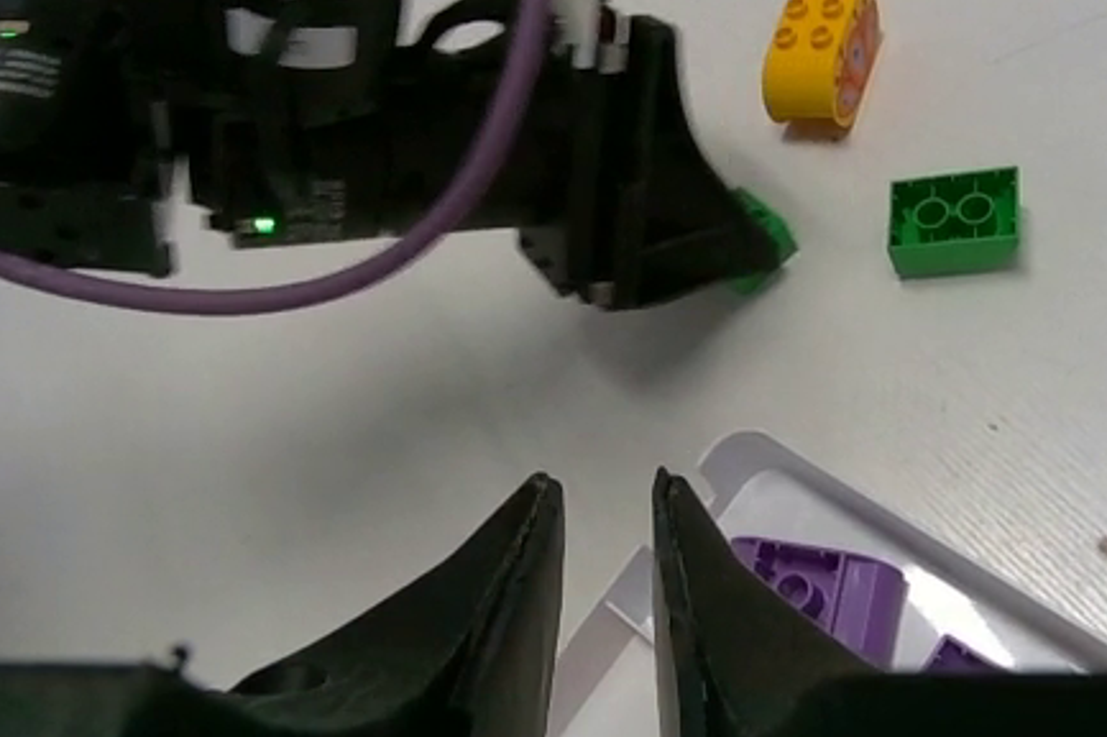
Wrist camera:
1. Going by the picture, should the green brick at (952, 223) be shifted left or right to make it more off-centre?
right
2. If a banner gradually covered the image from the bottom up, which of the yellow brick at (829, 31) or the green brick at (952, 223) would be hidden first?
the green brick
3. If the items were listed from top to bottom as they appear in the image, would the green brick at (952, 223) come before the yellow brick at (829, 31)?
no
